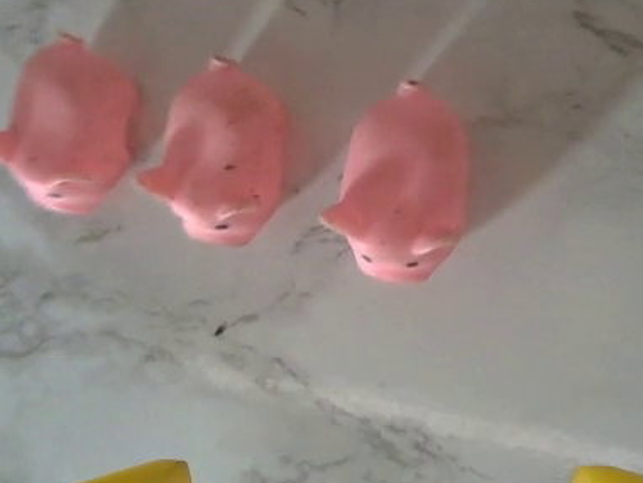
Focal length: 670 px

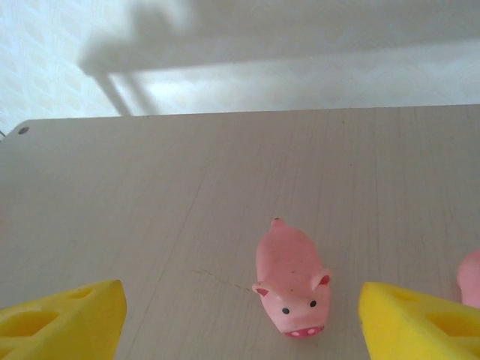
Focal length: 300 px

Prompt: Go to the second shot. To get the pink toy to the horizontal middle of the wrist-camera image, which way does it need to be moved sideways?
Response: Left.

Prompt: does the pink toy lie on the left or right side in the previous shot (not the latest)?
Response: Left.

